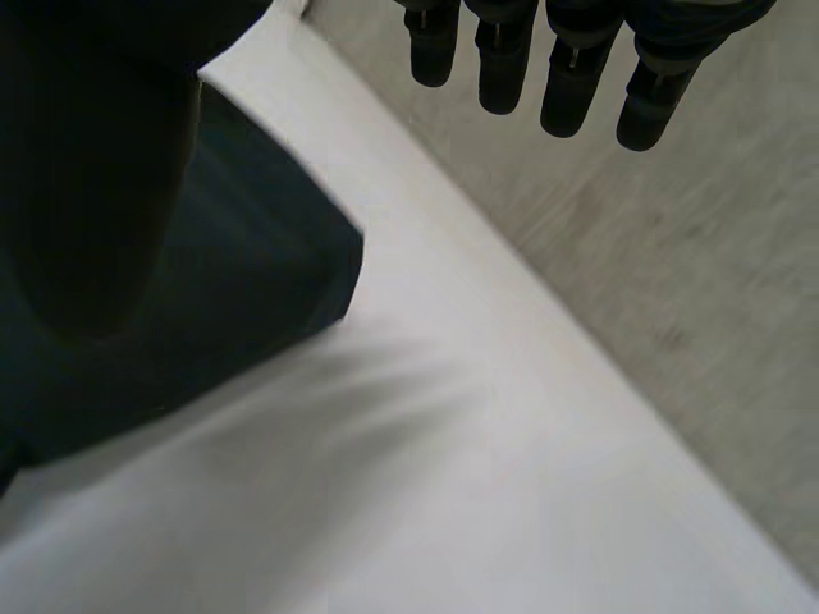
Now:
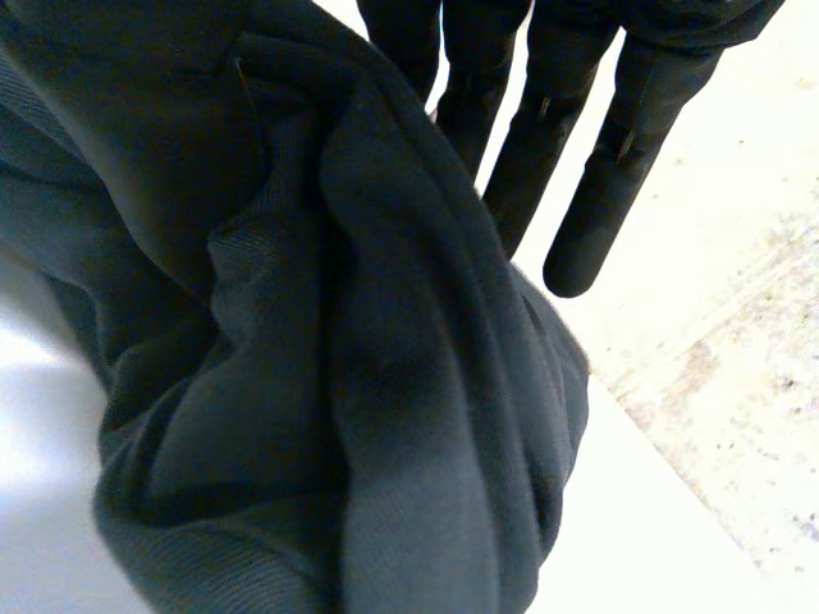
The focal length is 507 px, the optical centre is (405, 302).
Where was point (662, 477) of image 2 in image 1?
[541, 315]
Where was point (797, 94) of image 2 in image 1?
out of view
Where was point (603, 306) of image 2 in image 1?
[503, 162]
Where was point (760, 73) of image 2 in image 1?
out of view
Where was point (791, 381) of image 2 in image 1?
[660, 216]
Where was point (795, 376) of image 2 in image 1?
[664, 211]
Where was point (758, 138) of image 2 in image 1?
out of view
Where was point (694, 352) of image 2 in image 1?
[581, 198]
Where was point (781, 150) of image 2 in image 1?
out of view
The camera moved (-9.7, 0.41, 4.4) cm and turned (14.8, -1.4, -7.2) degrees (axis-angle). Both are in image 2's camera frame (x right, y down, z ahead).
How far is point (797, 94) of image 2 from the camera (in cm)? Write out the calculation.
Same point in image 1: out of view, so can't triangulate
Depth by eye: about 57.2 cm
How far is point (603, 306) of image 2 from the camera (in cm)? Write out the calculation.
Same point in image 1: (503, 162)
Lens distortion: small
Without the rotation = (503, 162) rotated by (-14.8, 1.4, 7.2) degrees = (521, 309)
Shift in x = 521 - 603 = -82 px
Pixels from centre = 521 - 405 = 116 px
Depth = (focal length * move right - pixels from centre * move ahead) / shift = (507 * (-9.7) - 116 * 4.4) / (-82) = (-4917.9 - 510.4) / (-82) = -5428.3 / (-82) = 66.2 cm
